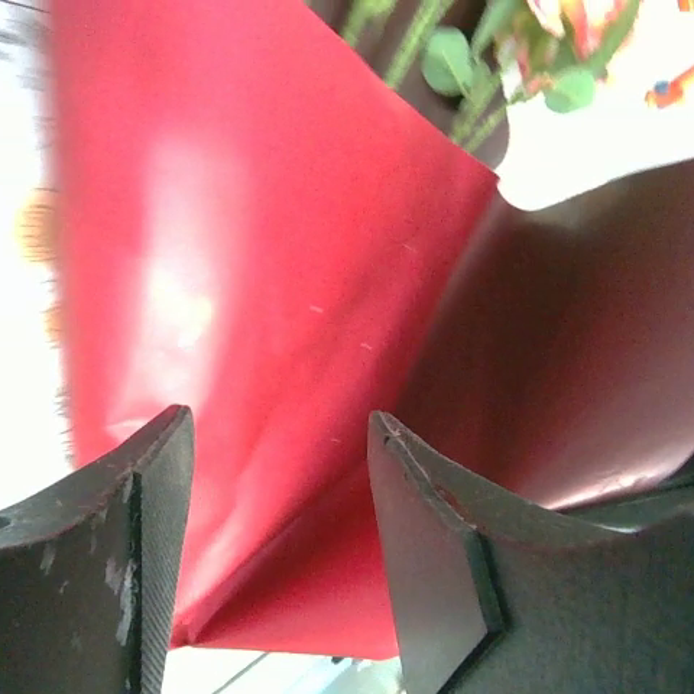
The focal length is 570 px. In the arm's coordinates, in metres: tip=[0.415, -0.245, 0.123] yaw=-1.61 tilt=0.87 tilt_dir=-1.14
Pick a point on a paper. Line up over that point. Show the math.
Paper: pixel (252, 275)
Where the gripper would land: (70, 298)
Gap right in the picture ≈ 0.077 m
Gap up in the picture ≈ -0.008 m (as if seen from straight overhead; perspective puts the point's pixel above the landing spot)
Picture right, in the arm's axes = (cos(yaw), sin(yaw)) = (cos(-1.61), sin(-1.61)) = (-0.039, -0.999)
Picture up, in the arm's axes = (-sin(yaw), cos(yaw)) = (0.999, -0.039)
Move = gap right × picture right + gap up × picture up = 0.077 × (-0.039, -0.999) + (-0.008) × (0.999, -0.039) = (-0.011, -0.077) m
Goal = tip + move = (0.415, -0.245) + (-0.011, -0.077) = (0.404, -0.322) m
Distance to move = √((-0.011)² + (-0.077)²) = 0.078 m
Lined up before moving (within 0.02 m)? 0.078 ≥ 0.02, so no
